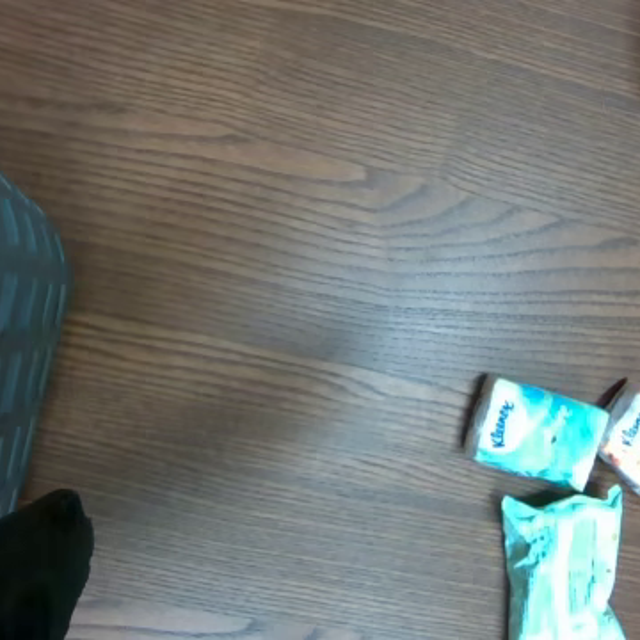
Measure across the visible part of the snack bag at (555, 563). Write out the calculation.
Actual size ≈ 6.7 cm
Edges: (508, 564), (616, 562)
Size in the image = sqrt((616 - 508)^2 + (564 - 562)^2) = 108 px
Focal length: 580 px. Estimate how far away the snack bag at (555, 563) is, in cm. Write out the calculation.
Distance from the camera = focal length * actual size / size in the image = 580 * 6.7 / 108 = 36.0 cm
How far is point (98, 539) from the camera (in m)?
0.336
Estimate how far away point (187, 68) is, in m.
0.343
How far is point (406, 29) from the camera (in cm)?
36.2
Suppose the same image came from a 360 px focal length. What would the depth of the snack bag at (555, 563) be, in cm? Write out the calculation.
Distance from the camera = focal length * actual size / size in the image = 360 * 6.7 / 108 = 22.3 cm
